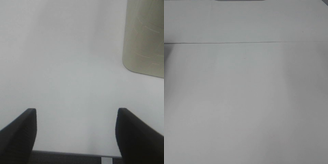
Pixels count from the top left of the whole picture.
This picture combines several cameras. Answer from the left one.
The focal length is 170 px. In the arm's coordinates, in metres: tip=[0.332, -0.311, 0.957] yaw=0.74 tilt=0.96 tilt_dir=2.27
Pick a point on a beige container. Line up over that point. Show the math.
Beige container: pixel (155, 38)
Spot straight below the gripper: (65, 162)
Offset right in the image ~ 0.139 m
Offset up in the image ~ 0.171 m
Image right, in the arm's axes = (cos(yaw), sin(yaw)) = (cos(0.74), sin(0.74)) = (0.738, 0.674)
Image up, in the arm's axes = (-sin(yaw), cos(yaw)) = (-0.674, 0.738)
Move = offset right * image right + offset up * image up = 0.139 * (0.738, 0.674) + 0.171 * (-0.674, 0.738) = (-0.013, 0.220) m
Target = tip + move = (0.332, -0.311) + (-0.013, 0.220) = (0.319, -0.091) m
Length of the move = sqrt((-0.013)**2 + 0.220**2) = 0.220 m
Lined up before moving (within 0.02 m)? 0.220 >= 0.02, so no
